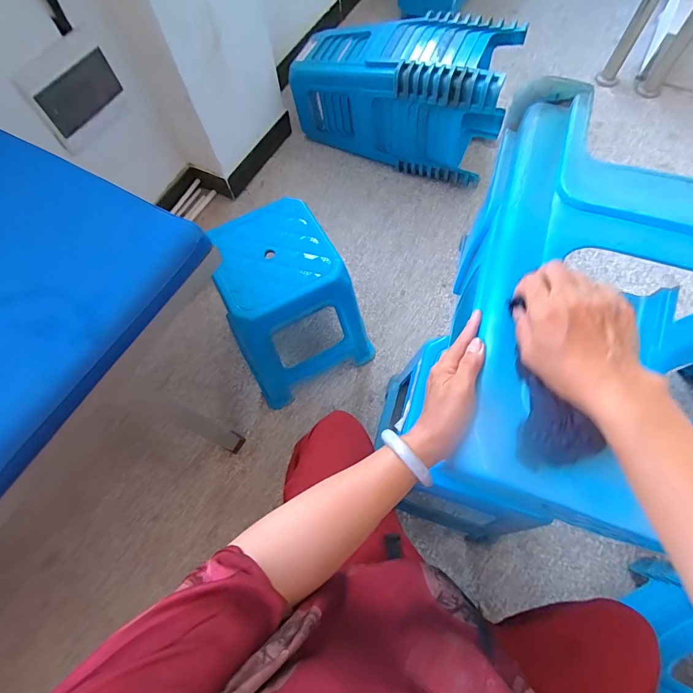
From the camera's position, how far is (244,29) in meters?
1.30

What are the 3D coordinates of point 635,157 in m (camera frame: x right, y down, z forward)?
(1.207, -0.790, 1.556)

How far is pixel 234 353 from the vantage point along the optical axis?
126.3 centimetres

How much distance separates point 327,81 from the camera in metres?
1.47

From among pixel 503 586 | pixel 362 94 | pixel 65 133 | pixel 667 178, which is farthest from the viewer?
pixel 362 94

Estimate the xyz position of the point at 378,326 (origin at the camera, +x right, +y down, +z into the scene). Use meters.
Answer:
(0.108, -0.068, 1.277)

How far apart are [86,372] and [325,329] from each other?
85.1cm

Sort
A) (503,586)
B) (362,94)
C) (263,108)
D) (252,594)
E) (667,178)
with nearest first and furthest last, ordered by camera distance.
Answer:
(252,594) < (667,178) < (503,586) < (362,94) < (263,108)

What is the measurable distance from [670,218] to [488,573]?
3.054ft

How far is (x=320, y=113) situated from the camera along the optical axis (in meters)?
1.57

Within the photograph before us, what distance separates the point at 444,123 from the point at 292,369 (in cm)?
102.1

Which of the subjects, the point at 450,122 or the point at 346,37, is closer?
the point at 450,122

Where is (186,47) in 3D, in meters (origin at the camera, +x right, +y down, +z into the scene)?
(-0.479, -0.897, 1.118)

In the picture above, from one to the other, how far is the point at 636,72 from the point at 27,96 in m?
2.57

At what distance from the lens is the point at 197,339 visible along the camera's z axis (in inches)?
53.66

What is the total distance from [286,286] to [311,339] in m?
0.48

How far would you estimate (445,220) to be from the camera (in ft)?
4.80

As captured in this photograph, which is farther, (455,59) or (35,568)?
(455,59)

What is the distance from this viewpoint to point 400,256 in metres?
1.41

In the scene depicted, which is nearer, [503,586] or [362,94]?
[503,586]

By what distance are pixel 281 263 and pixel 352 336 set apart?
305 millimetres

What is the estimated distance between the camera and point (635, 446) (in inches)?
10.25

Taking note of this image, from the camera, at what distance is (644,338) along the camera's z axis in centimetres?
66.3
